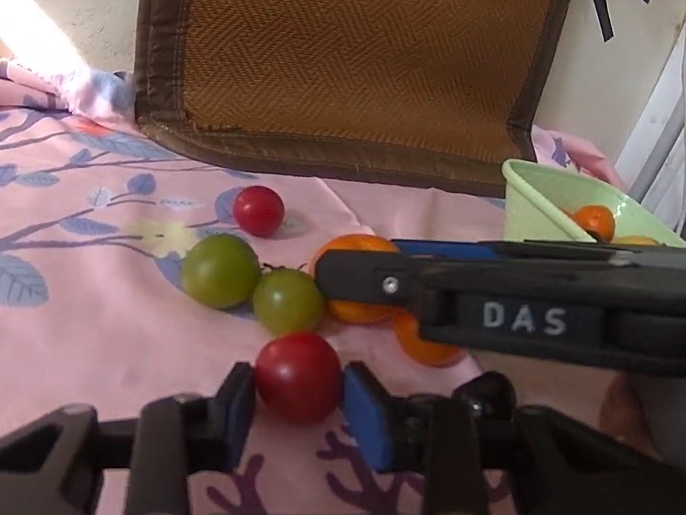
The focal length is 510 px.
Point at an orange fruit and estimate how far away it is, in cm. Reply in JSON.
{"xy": [345, 307], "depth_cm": 19.8}
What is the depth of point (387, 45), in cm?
38.7
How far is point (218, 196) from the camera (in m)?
0.275
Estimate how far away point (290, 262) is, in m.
0.240
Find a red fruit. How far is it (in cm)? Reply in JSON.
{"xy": [296, 371], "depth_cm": 14.2}
